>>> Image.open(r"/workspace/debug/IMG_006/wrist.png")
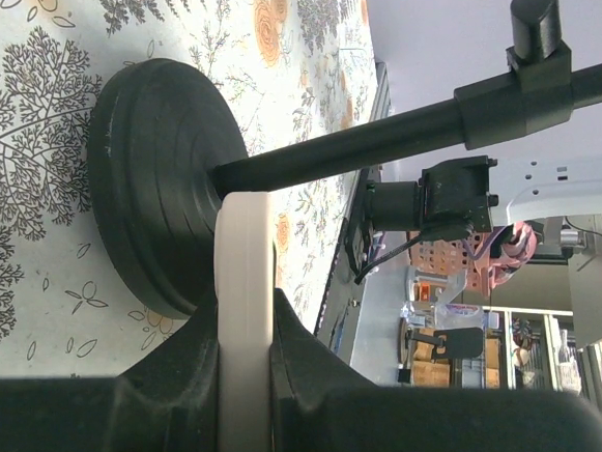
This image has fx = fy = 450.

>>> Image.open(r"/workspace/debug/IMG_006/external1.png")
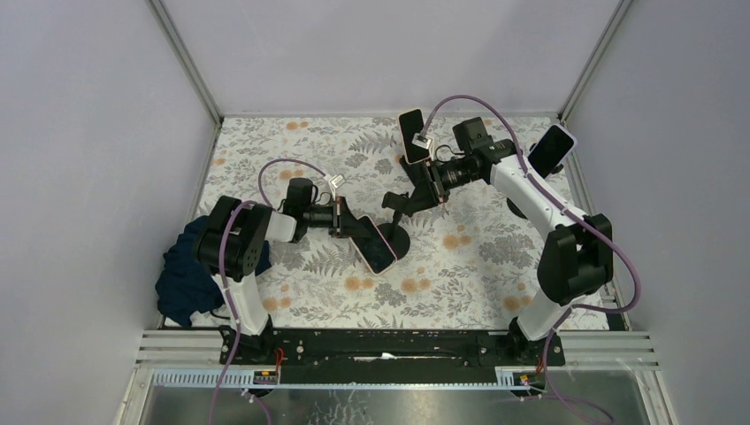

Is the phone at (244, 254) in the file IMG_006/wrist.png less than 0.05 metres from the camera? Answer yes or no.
no
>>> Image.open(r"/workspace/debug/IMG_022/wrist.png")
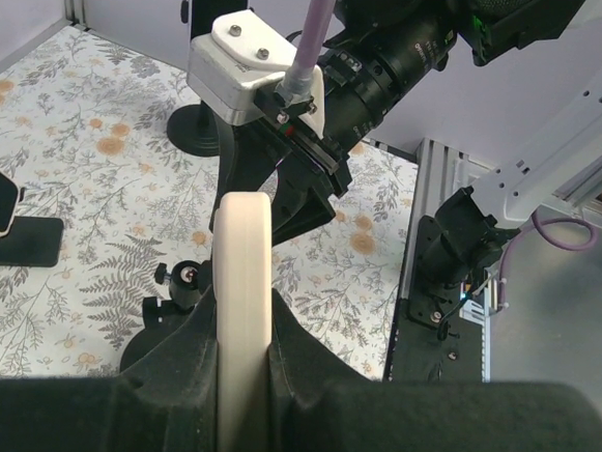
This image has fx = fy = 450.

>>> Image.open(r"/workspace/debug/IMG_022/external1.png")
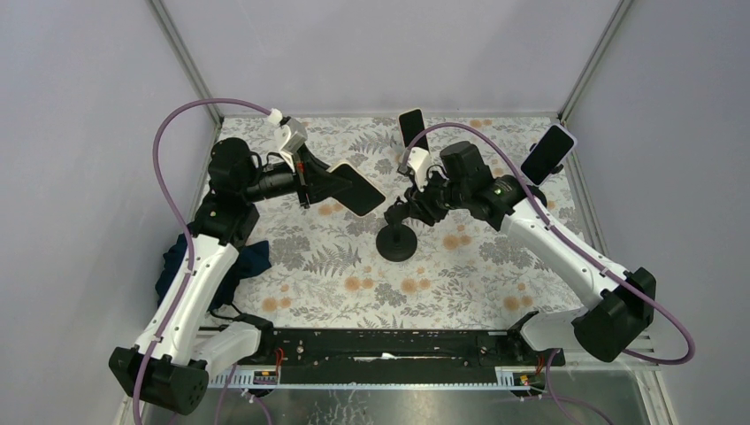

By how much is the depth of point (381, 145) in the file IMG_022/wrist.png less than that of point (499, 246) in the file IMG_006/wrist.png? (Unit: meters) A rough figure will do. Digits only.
0.14
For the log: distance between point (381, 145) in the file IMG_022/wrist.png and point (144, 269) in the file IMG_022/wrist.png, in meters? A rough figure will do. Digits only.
0.52
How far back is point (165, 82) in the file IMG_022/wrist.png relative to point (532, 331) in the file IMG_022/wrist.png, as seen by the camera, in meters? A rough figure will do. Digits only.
0.12
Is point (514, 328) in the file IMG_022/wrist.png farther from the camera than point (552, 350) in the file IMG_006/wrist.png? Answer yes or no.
no
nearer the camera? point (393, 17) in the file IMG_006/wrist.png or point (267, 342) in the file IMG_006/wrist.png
point (267, 342) in the file IMG_006/wrist.png
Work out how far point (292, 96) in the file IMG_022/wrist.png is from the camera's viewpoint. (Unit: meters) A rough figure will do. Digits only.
0.21
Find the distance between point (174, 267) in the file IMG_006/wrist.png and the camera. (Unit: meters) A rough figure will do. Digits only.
0.17
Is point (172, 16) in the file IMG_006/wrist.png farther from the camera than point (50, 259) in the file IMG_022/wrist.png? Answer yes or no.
no
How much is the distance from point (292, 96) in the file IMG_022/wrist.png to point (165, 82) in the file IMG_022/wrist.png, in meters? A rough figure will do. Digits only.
0.65
